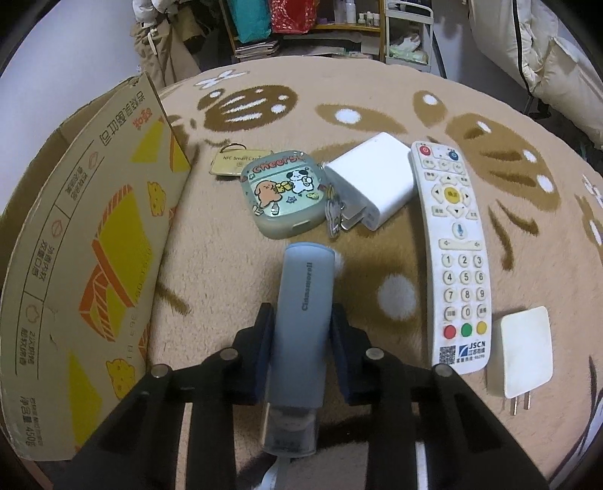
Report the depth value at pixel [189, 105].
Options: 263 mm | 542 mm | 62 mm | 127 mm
263 mm
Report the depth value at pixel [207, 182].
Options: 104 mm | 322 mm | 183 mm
183 mm
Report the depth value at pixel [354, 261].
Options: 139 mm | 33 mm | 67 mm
139 mm
